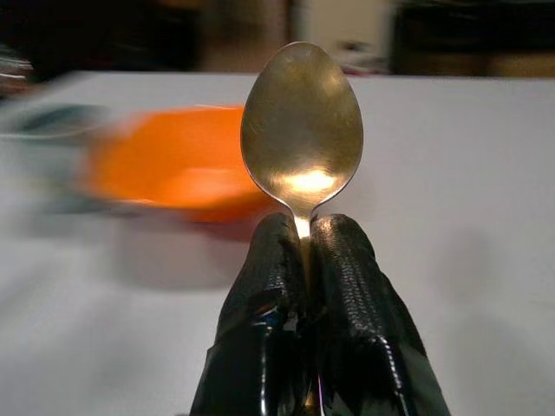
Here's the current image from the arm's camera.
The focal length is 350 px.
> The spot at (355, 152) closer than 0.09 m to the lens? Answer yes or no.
no
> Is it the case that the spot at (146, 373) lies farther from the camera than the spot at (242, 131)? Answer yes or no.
yes
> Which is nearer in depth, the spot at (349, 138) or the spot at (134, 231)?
It looks like the spot at (349, 138) is nearer.
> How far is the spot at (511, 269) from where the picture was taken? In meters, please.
About 0.254 m.
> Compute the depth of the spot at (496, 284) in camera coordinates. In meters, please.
Roughly 0.243 m from the viewpoint.
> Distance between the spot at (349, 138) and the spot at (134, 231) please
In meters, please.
Roughly 0.241 m in a straight line.
